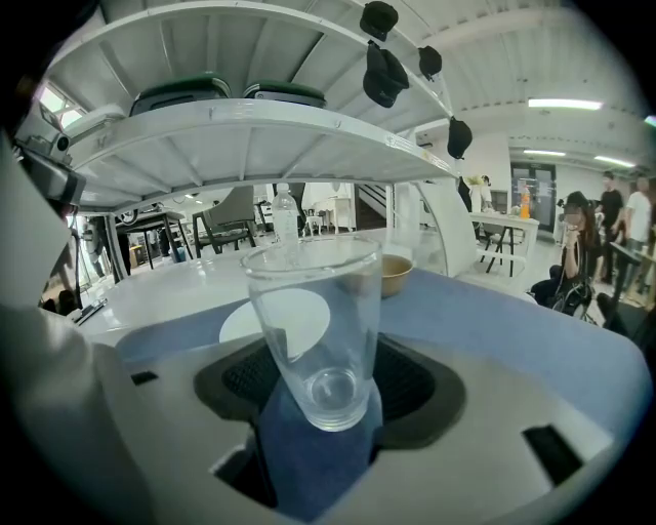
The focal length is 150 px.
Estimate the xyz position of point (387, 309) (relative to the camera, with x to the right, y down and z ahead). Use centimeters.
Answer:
(8.7, 7.5, 21.6)

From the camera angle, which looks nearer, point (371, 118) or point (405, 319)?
point (405, 319)

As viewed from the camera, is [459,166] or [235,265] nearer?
[235,265]

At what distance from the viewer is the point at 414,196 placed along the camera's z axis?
4.097ft

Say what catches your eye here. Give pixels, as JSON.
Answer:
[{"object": "glass", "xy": [316, 328]}]

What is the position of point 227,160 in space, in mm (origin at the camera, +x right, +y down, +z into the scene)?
(-343, -330, 412)

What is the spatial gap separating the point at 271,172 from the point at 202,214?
553 mm

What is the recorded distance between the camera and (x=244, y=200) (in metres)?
1.01

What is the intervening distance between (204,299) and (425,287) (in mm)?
441

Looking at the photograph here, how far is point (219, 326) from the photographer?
0.634ft

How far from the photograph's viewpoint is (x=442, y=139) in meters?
2.98

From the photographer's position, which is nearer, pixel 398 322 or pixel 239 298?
pixel 398 322

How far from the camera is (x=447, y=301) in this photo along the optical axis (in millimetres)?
205

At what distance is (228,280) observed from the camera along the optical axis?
1.199 feet

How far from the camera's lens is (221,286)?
331 millimetres

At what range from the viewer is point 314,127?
275 millimetres

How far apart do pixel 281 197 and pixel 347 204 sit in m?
3.34

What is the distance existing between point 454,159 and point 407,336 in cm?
119.0
